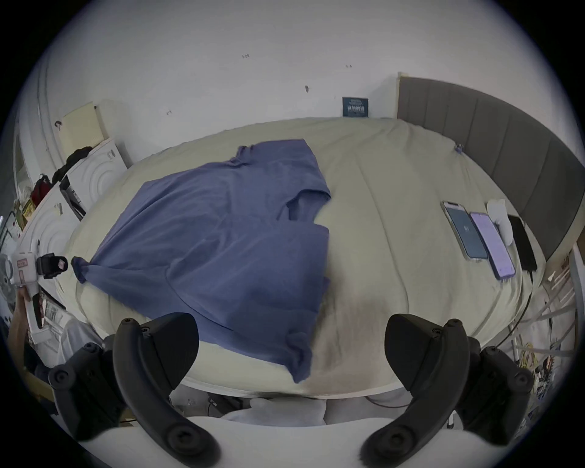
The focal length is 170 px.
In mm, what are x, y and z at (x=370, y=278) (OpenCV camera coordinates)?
(99, 56, 203)

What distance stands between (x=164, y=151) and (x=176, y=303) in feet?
3.93

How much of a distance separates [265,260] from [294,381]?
5.92 inches

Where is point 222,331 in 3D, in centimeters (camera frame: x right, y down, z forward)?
(-8.5, 11.6, 17.7)

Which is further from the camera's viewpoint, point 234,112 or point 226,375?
point 234,112

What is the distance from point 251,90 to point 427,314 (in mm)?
1285

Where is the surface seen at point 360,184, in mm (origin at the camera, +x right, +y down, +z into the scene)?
(142, -105, 334)

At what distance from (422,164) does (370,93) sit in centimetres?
85.8

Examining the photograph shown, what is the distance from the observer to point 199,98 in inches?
32.37

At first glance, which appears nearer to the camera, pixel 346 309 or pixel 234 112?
pixel 346 309

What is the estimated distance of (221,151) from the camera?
58.1 cm

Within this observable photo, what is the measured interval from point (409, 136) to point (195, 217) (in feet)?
2.51

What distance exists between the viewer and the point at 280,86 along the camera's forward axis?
2.685 ft

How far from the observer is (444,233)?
228 millimetres

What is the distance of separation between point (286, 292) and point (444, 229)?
0.29 m

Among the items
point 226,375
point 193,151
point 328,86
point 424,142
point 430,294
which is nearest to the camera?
point 226,375

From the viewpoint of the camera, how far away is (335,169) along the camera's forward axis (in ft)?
1.25

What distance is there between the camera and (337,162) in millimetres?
404

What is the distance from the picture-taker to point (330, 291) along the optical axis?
0.20 meters

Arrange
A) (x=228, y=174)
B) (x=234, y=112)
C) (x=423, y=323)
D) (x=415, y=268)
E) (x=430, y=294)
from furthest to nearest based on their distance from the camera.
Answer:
(x=234, y=112) → (x=228, y=174) → (x=415, y=268) → (x=430, y=294) → (x=423, y=323)

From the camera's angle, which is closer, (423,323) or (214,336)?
(423,323)

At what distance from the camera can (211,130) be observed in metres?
1.00

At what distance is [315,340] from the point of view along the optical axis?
0.16 m
